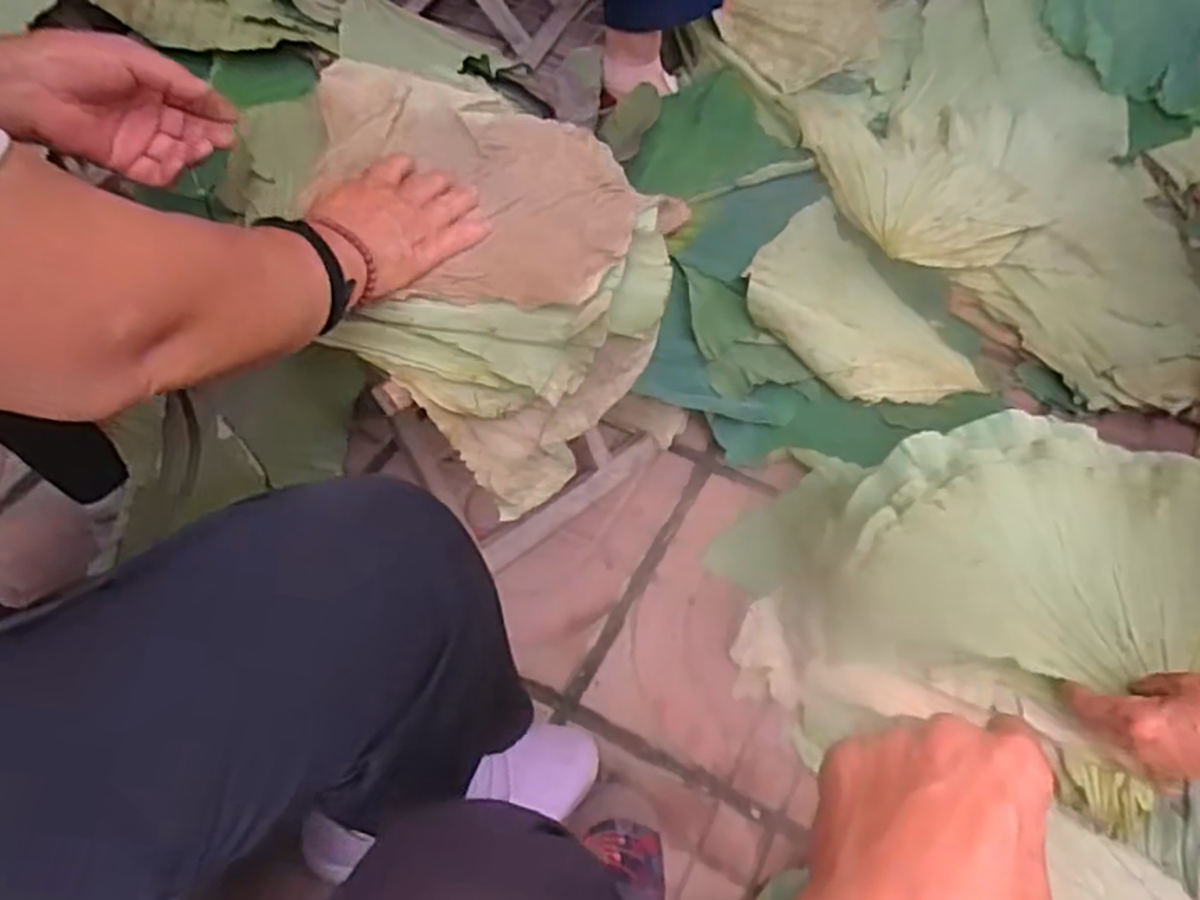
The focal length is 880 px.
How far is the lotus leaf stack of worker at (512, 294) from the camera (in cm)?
71.5
